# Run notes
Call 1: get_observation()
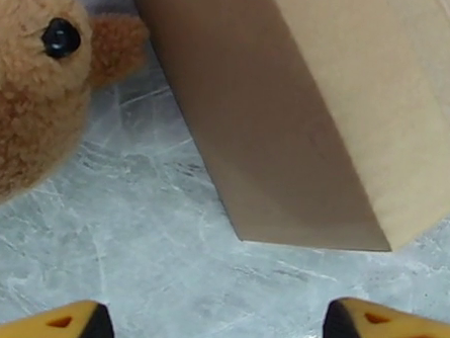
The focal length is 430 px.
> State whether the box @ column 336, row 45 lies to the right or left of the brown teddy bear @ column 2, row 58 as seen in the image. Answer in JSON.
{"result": "right"}
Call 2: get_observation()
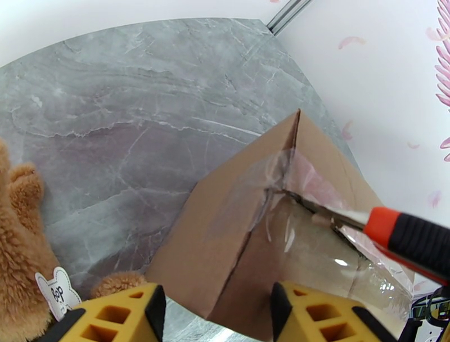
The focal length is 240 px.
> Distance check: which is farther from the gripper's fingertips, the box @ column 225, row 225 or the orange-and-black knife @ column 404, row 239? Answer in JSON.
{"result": "orange-and-black knife"}
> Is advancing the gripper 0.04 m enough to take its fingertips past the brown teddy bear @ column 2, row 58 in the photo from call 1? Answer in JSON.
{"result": false}
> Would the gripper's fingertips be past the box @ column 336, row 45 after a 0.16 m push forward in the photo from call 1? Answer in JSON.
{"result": true}
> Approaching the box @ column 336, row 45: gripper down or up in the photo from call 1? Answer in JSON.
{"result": "up"}
